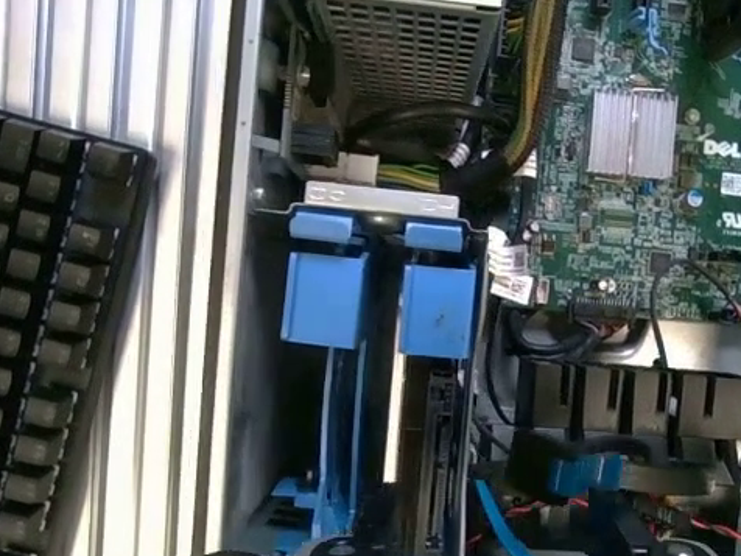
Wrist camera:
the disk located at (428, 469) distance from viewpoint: 187 millimeters
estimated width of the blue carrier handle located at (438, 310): 21 millimeters
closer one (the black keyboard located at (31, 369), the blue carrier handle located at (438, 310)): The blue carrier handle
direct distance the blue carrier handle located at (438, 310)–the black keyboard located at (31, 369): 236 millimeters
